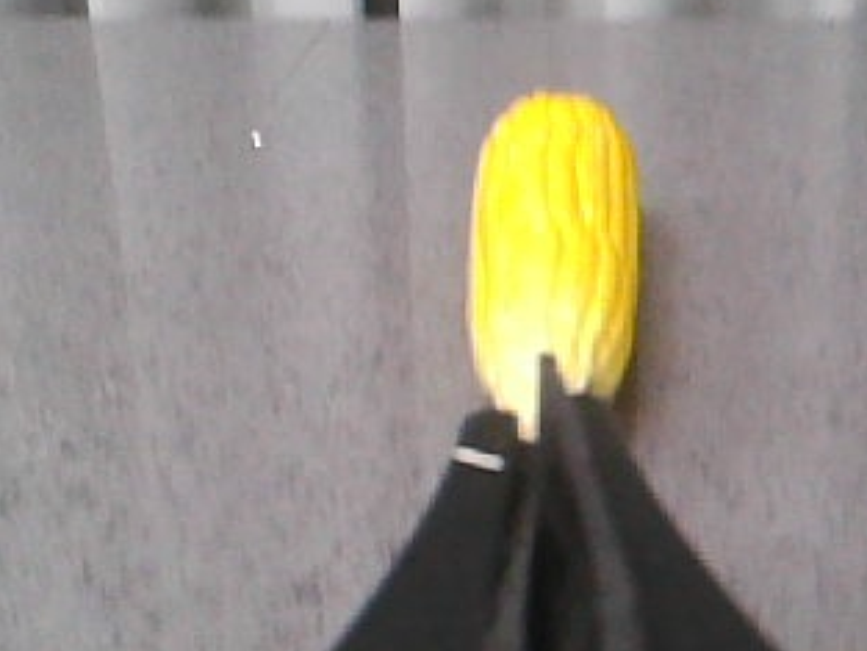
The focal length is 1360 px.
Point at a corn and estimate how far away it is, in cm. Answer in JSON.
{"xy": [555, 200], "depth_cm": 37.5}
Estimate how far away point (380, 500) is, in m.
0.321
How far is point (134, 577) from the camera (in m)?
0.295
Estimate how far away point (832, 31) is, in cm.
73.2
